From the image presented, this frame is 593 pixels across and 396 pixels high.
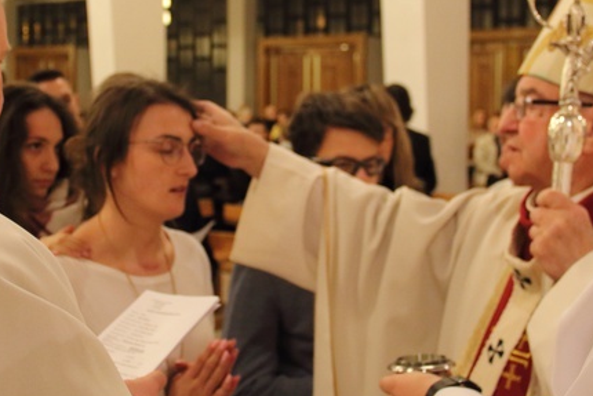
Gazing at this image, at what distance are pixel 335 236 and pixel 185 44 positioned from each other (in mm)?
14715

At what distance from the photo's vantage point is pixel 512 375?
86.4 inches

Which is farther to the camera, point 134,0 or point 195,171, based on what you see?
point 134,0

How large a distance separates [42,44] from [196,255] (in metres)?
17.7

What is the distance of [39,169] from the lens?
10.0 feet

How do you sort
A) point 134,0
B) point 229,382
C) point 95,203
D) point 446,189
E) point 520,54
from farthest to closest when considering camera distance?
point 520,54, point 134,0, point 446,189, point 95,203, point 229,382

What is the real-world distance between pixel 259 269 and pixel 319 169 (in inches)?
13.3

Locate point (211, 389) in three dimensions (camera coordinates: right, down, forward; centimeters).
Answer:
(-19, 42, 202)

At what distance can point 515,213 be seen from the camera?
2.48m

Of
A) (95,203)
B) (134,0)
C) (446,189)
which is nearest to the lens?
(95,203)

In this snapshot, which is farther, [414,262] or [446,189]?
[446,189]

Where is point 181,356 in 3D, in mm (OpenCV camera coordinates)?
(-278, 382, 2229)

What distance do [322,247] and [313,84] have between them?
1316cm

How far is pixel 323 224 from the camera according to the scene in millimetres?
2576

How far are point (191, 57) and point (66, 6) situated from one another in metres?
3.58

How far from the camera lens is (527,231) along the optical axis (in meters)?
2.29

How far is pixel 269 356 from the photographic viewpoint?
248 cm

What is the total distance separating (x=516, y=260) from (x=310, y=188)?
0.63 meters

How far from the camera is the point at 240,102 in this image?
52.8 feet

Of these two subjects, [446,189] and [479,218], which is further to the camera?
[446,189]

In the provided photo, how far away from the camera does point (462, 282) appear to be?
2.53 metres

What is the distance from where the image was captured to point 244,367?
243 centimetres

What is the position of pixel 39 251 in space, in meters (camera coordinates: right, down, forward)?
(-0.32, 0.07, 1.14)
